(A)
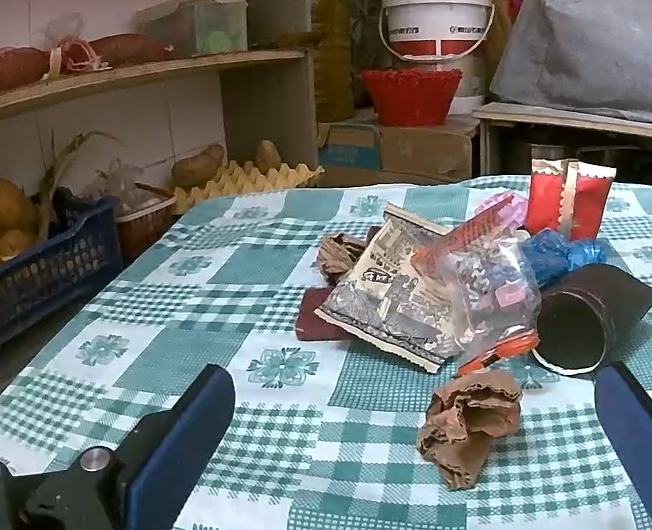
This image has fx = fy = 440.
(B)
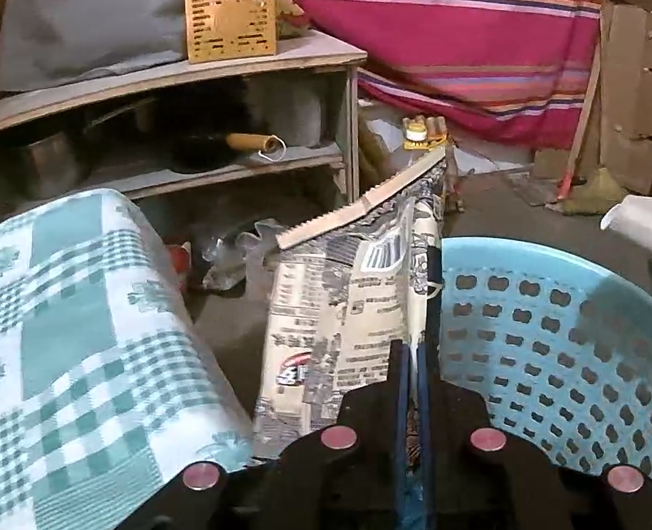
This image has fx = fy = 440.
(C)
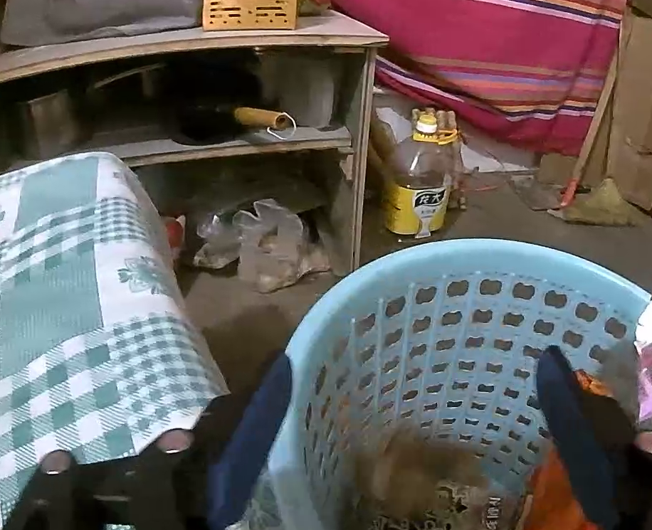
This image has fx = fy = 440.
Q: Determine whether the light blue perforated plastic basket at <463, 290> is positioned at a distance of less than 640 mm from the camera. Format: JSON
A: {"result": true}
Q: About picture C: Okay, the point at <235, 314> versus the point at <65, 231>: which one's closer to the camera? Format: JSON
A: {"result": "point at <65, 231>"}
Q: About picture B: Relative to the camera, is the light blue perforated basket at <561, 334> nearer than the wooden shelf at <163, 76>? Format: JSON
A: {"result": true}
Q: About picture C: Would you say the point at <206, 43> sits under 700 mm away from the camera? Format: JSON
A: {"result": true}
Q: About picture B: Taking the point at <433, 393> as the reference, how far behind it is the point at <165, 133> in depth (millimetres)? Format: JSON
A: {"result_mm": 751}
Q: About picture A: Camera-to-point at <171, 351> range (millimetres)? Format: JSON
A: {"result_mm": 318}
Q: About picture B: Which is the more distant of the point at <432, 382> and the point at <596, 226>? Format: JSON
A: {"result": "point at <596, 226>"}
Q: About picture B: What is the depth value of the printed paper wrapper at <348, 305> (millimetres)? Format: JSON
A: {"result_mm": 139}
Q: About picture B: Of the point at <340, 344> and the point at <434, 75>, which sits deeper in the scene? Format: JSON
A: {"result": "point at <434, 75>"}
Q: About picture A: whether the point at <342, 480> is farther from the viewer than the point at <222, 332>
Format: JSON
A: {"result": false}
